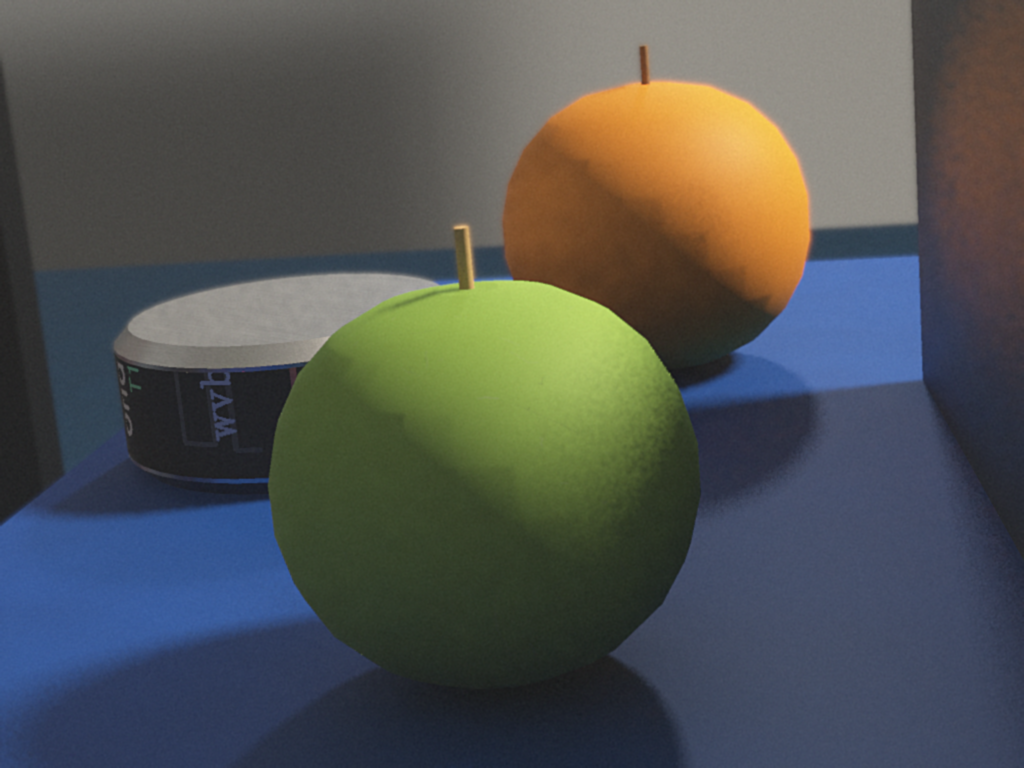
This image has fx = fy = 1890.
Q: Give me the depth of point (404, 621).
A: 11.4 inches
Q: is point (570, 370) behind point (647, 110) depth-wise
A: No
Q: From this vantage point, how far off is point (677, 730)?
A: 11.6 inches
